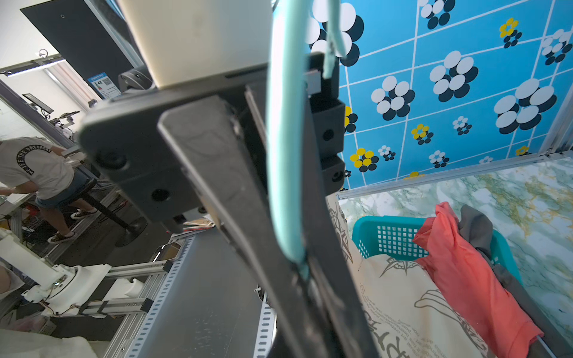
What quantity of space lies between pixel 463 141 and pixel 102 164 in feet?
2.579

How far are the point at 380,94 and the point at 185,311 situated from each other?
2.489ft

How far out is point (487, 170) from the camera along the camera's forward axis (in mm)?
576

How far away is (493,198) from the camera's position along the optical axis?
0.510m

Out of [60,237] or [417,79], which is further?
[60,237]

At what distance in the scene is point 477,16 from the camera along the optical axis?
0.423 m

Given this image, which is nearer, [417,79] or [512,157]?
[417,79]

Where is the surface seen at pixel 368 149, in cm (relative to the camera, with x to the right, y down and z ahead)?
(22.8, -7.7, 64.2)

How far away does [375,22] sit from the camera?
1.448 ft

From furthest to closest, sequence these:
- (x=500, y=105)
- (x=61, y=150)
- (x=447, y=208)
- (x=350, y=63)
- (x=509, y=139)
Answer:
1. (x=61, y=150)
2. (x=509, y=139)
3. (x=500, y=105)
4. (x=350, y=63)
5. (x=447, y=208)

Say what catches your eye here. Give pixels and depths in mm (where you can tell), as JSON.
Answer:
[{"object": "cream printed t-shirt", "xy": [403, 297]}, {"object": "teal basket", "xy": [387, 235], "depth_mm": 465}, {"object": "mint hanger", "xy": [283, 154]}]

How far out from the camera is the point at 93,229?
221.3 cm

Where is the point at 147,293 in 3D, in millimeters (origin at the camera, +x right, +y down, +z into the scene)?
(-465, 341, 616)

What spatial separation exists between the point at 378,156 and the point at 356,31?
0.346 meters

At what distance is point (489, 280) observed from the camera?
316 mm

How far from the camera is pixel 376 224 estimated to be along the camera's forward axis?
461 millimetres

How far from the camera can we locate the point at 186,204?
90 mm

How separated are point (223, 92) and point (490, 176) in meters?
0.744
